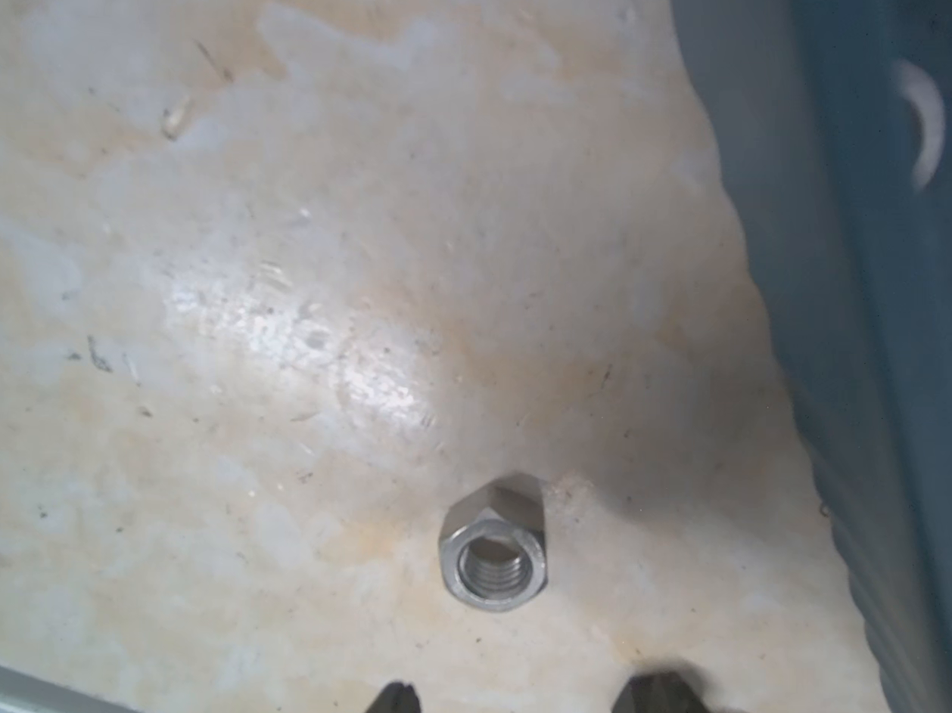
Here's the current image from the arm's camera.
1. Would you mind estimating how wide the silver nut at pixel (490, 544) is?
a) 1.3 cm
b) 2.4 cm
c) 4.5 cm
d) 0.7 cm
b
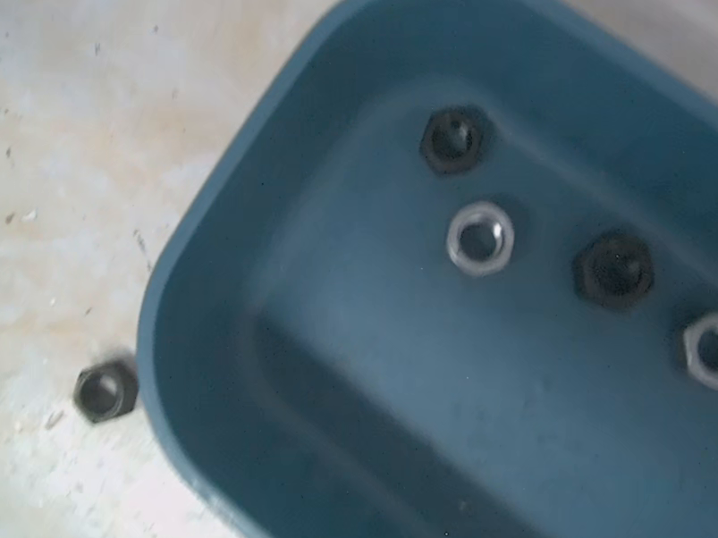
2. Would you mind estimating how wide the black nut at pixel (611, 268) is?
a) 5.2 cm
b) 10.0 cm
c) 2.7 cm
c
